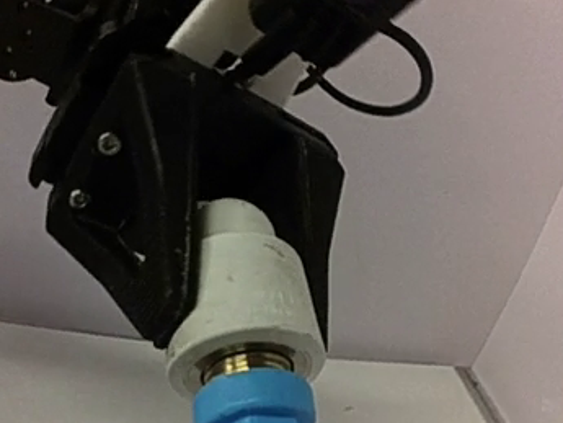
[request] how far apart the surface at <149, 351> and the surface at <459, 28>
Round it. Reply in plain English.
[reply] Best guess: 51 cm.
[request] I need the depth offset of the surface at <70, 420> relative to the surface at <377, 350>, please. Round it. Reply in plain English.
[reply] Depth difference is -24 cm.
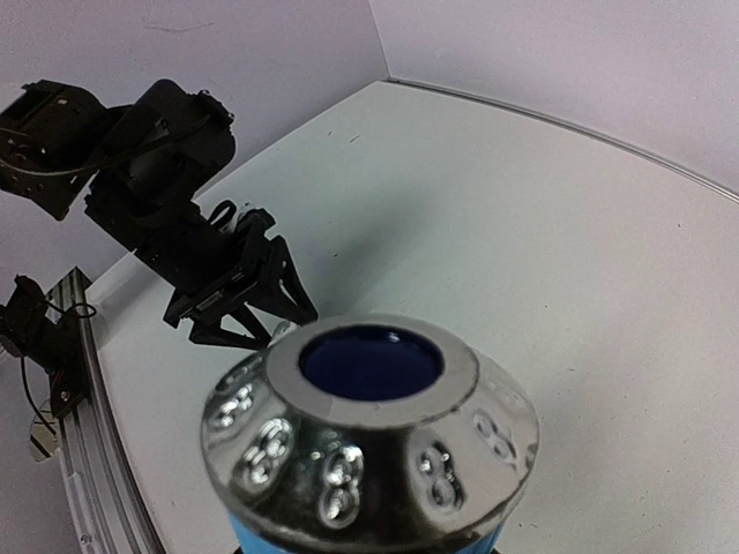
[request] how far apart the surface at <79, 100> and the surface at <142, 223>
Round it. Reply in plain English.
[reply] Best guess: 10 cm.
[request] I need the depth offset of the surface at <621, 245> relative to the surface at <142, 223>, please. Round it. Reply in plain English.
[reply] Depth difference is 11 cm.
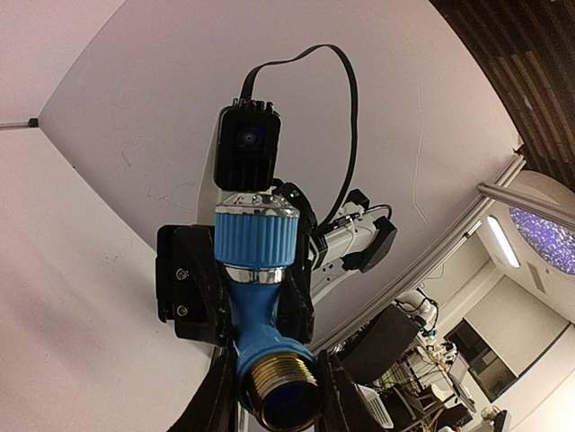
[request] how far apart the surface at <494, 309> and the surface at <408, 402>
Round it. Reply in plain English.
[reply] Best guess: 379 cm.
